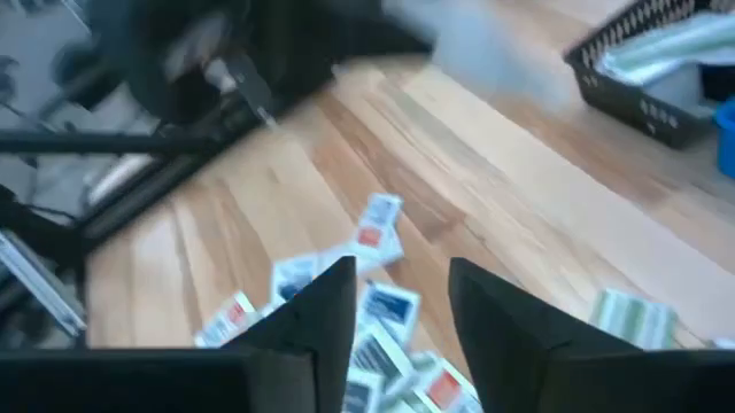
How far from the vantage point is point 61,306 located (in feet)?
1.380

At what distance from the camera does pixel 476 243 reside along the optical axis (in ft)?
0.981

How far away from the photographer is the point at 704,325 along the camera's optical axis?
0.219m

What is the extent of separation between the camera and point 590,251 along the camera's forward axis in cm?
26.3

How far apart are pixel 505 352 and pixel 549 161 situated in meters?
0.279

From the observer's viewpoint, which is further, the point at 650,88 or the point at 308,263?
the point at 308,263

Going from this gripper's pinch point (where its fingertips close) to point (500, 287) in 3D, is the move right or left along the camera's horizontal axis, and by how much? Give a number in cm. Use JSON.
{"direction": "right", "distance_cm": 1.9}

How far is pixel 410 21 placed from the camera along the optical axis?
0.552 ft

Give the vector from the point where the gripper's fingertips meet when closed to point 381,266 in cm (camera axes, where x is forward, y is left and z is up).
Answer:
(21.1, -0.2, -3.2)

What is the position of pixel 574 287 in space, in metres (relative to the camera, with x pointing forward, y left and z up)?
(0.256, -0.143, -0.055)

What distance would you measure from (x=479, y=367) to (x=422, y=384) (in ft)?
0.650

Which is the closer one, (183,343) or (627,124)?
(627,124)

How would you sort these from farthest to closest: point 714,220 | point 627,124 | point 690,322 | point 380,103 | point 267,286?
point 380,103 → point 267,286 → point 627,124 → point 714,220 → point 690,322

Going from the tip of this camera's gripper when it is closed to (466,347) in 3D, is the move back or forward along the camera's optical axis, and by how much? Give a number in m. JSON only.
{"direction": "back", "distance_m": 0.019}

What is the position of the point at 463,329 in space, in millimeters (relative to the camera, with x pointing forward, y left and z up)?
(93, -24, -31)

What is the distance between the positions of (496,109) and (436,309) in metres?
0.201

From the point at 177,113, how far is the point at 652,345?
28.7cm

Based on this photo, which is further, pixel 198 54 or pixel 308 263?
pixel 308 263

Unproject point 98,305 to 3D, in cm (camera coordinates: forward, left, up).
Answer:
(43.7, 31.9, -11.6)

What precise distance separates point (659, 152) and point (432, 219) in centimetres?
17.9

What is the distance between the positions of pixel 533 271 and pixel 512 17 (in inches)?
11.73

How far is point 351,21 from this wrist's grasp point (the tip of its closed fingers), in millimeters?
121

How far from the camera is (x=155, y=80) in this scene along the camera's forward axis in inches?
5.34

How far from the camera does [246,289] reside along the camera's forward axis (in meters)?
0.364

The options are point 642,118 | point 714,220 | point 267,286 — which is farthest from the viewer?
point 267,286

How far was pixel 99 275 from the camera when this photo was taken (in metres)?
0.463

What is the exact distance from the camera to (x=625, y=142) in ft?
0.962
